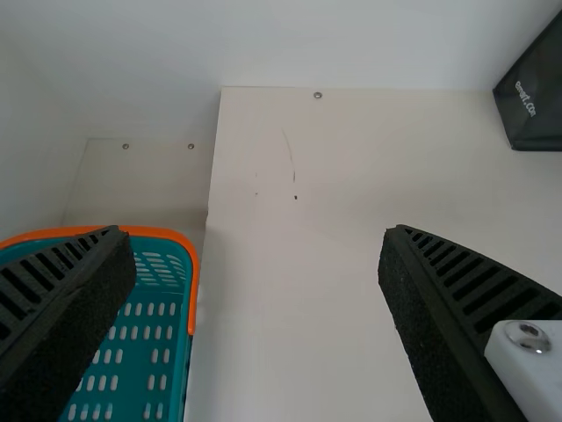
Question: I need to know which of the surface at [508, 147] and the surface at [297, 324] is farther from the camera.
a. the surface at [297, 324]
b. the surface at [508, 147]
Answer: b

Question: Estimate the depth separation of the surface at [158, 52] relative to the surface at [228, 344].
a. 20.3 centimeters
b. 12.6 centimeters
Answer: b

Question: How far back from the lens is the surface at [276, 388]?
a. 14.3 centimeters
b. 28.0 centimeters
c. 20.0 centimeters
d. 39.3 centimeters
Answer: d

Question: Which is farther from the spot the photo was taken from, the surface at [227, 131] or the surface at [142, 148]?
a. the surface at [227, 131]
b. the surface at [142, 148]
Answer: b

